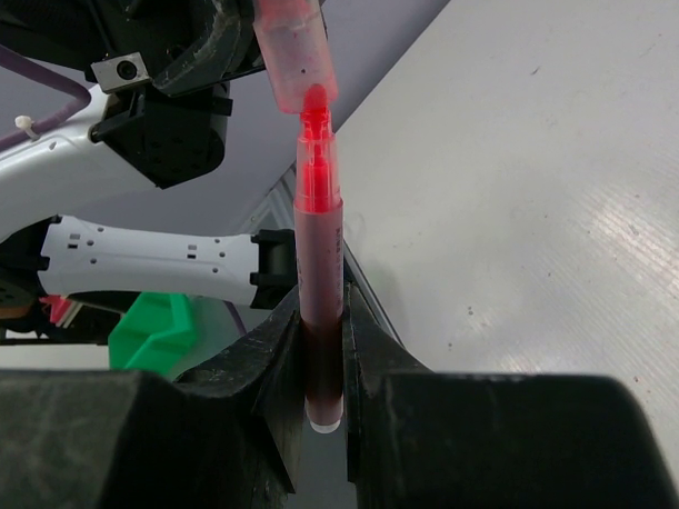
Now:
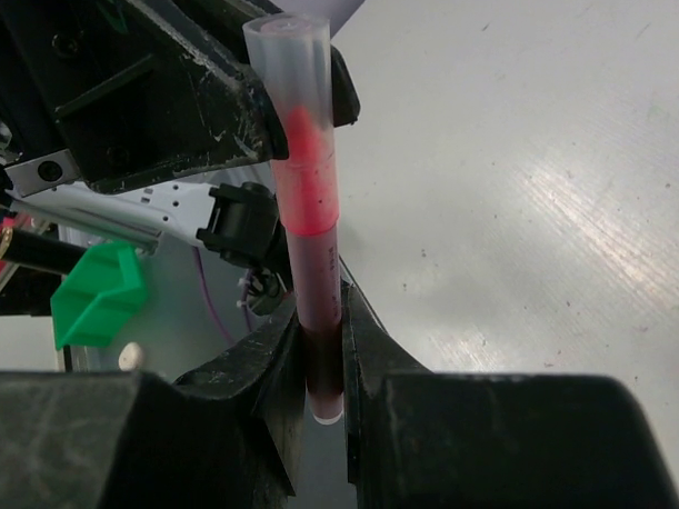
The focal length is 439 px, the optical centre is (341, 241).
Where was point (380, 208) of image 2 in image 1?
[425, 260]
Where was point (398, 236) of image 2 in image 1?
[443, 290]
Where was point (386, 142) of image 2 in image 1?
[431, 191]
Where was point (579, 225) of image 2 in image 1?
[647, 288]
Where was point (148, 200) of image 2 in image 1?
[194, 256]
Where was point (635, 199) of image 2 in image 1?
out of view
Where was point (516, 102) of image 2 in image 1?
[570, 150]
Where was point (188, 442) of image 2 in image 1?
on the gripper
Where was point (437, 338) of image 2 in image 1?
hidden
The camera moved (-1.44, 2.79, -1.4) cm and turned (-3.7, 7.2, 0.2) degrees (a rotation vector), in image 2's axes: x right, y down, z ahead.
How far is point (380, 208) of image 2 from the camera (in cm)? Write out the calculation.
In image 1: (425, 260)
Lens distortion: small
Without the rotation = (425, 260) rotated by (3.7, -7.2, -0.2) degrees = (369, 231)
Shift in y = 231 − 208 = 23 px
Pixels from centre = 231 − 241 = -10 px
Depth = (focal length × move down − pixels from centre × move ahead) / shift = (439 × 2.79 − (-10) × (-1.4)) / 23 = (1224.81 − 14) / 23 = 1210.81 / 23 = 52.6 cm
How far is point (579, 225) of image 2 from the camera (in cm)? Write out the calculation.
In image 1: (647, 288)
Lens distortion: small
Without the rotation = (647, 288) rotated by (3.7, -7.2, -0.2) degrees = (570, 256)
Shift in y = 256 − 225 = 31 px
Pixels from centre = 256 − 241 = 15 px
Depth = (focal length × move down − pixels from centre × move ahead) / shift = (439 × 2.79 − 15 × (-1.4)) / 31 = (1224.81 − (-21)) / 31 = 1245.81 / 31 = 40.2 cm
